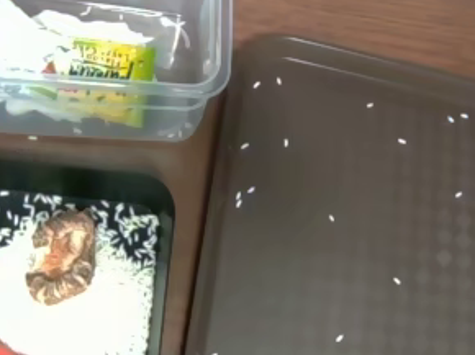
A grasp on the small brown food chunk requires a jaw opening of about 0.037 m.
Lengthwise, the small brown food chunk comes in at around 0.059 m.
